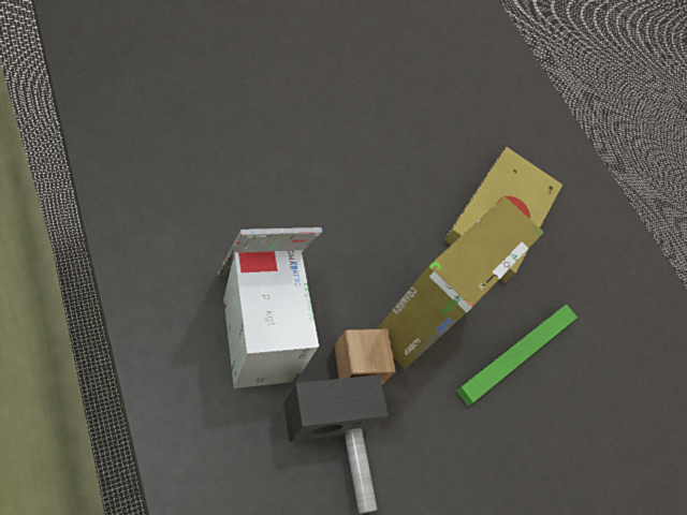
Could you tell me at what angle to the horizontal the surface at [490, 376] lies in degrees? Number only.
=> 1
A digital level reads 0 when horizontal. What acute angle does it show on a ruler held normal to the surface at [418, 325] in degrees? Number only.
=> 0
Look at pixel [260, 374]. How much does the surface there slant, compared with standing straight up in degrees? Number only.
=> 0
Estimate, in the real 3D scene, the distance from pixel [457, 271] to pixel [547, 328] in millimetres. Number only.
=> 219
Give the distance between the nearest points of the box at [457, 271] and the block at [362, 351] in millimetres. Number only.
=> 5
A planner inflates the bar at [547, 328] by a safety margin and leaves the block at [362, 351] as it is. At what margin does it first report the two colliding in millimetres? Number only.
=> 78
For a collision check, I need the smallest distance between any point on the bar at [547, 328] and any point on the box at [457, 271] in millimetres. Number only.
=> 50
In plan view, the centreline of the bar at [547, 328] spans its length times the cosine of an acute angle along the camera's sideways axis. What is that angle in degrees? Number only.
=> 37
